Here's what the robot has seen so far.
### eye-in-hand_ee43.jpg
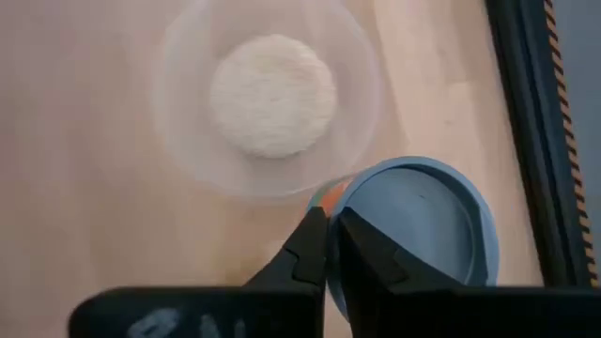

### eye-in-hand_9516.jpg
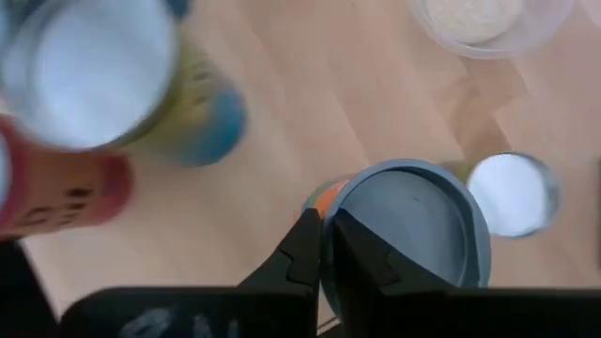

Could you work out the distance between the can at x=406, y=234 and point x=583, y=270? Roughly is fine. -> 0.33 metres
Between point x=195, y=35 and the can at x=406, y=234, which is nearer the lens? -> the can at x=406, y=234
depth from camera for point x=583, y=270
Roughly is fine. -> 0.31 metres
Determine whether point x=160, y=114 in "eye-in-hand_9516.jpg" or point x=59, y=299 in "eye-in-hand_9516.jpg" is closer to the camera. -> point x=160, y=114 in "eye-in-hand_9516.jpg"
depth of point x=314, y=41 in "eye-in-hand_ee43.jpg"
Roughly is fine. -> 0.25 metres
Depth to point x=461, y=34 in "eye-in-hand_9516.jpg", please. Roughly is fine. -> 0.33 metres
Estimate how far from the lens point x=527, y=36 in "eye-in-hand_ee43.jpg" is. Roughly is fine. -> 0.25 metres
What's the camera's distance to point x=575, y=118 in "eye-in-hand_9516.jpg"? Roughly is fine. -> 0.32 metres
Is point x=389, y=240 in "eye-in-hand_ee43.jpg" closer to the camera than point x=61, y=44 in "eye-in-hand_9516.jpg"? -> yep
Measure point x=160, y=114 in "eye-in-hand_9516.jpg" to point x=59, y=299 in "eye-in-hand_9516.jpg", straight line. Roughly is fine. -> 0.18 metres
